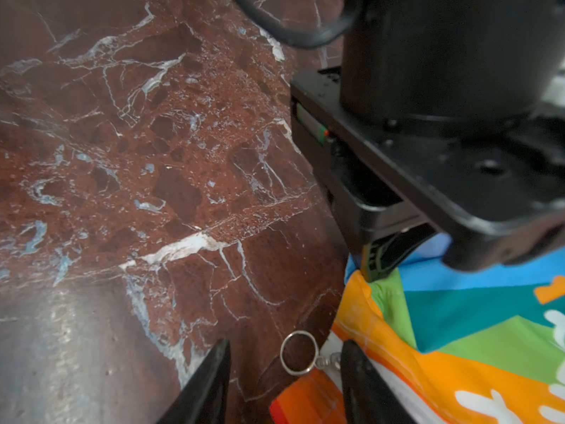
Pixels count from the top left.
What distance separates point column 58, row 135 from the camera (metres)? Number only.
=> 0.142
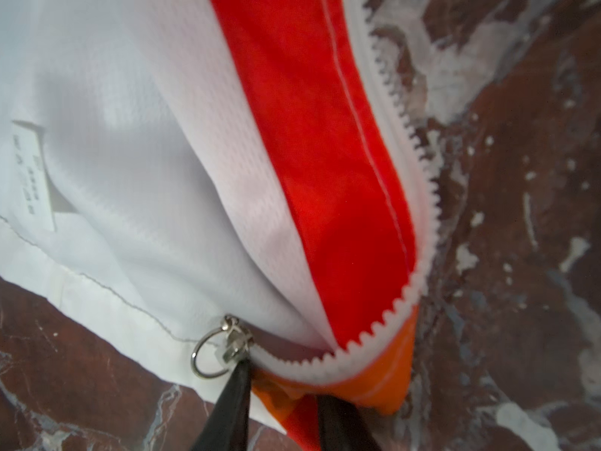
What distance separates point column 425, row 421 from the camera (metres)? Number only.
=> 0.095
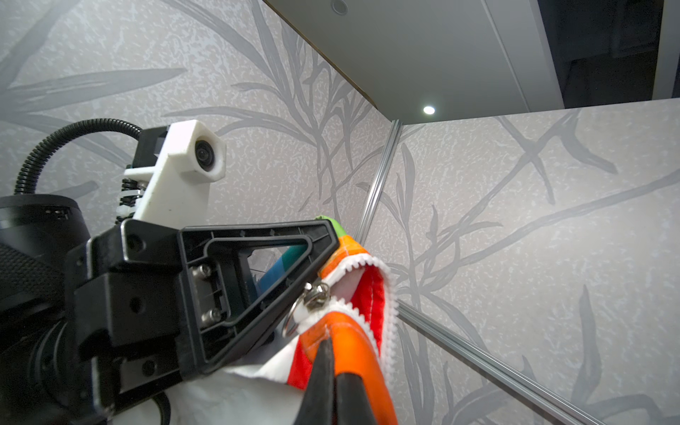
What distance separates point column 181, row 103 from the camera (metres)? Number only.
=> 0.515
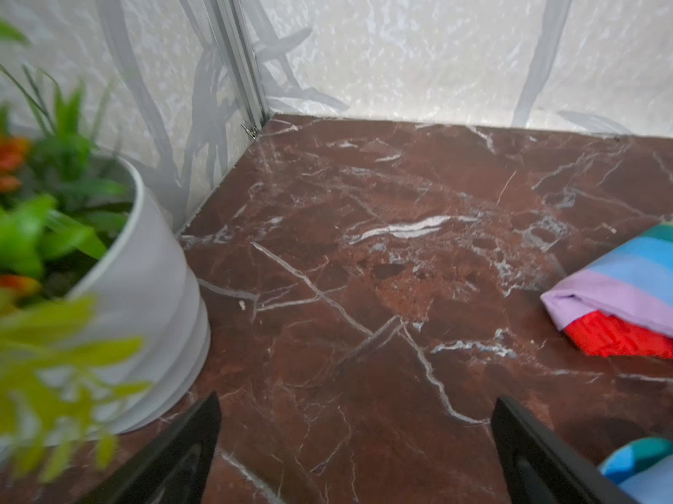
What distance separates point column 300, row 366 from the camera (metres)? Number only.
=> 0.198
